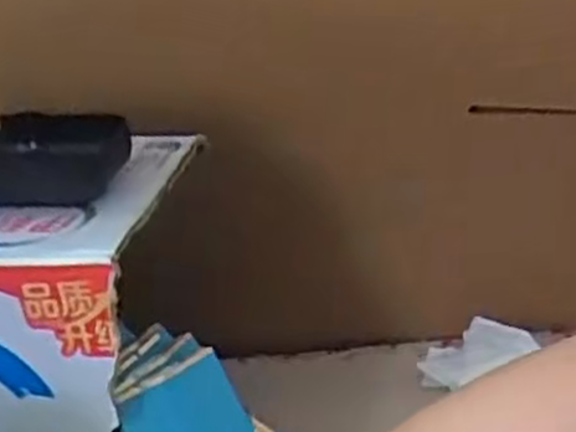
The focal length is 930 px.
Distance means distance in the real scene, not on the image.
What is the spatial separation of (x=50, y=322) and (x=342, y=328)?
260 mm

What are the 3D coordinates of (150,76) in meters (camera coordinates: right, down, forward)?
(-0.075, -0.077, 0.538)

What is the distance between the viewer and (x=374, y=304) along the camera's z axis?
24.25 inches

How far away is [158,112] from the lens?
1.847 ft

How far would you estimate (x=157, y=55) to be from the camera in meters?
0.519

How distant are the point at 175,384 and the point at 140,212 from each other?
0.300 ft

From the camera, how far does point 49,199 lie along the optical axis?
0.429 m

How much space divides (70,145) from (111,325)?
0.092 meters

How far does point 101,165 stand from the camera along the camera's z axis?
43.2 centimetres

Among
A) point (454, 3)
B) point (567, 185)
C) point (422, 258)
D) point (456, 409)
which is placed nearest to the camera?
point (456, 409)

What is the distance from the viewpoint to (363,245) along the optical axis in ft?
1.941

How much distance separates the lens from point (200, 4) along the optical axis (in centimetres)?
47.2

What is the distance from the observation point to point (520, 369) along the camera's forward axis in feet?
1.044

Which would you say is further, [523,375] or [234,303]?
[234,303]

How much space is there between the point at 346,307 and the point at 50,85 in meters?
0.227

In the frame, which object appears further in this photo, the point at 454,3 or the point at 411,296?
the point at 411,296

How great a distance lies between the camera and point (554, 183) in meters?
0.539

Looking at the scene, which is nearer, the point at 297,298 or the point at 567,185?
the point at 567,185

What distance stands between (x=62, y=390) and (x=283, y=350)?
0.230 m

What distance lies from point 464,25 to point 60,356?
0.242 meters

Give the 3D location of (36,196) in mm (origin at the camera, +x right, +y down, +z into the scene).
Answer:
(-111, -8, 431)

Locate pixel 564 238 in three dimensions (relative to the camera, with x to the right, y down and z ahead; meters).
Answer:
(0.171, 0.014, 0.562)

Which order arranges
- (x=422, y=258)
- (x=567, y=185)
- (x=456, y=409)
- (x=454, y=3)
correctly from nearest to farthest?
(x=456, y=409), (x=454, y=3), (x=567, y=185), (x=422, y=258)
